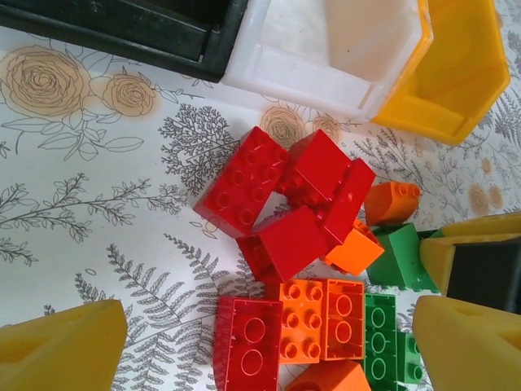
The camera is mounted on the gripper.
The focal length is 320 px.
What's the fingertip-to-target distance if the target is the white bin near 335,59?
A. 23.8 centimetres B. 35.1 centimetres
A.

What is the forward (approach-axis) distance from the jaw tips to the green brick near 399,268?
A. 11.1 centimetres B. 19.5 centimetres
A.

How much approach distance remains between the fingertips and the orange brick near 391,201?
A. 3.8 centimetres B. 27.9 centimetres C. 14.4 centimetres D. 7.4 centimetres
C.

left or right for the orange brick near 391,201
A. right B. left
A.

